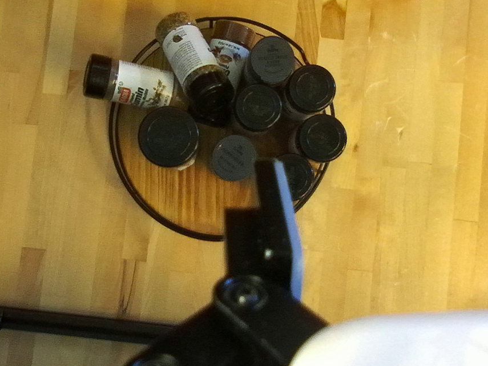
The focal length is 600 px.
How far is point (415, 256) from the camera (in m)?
0.67
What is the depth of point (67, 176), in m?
0.68
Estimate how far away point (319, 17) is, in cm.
69.1
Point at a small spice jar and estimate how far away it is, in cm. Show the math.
Pixel: (165, 133)
Edge pixels: (163, 167), (173, 106)
Size in the image = √((173 − 163)² + (167 − 106)²) = 62 px
Actual size ≈ 5.4 cm
Distance = focal length × actual size ÷ size in the image = 600 × 5.4 ÷ 62 = 52.3 cm
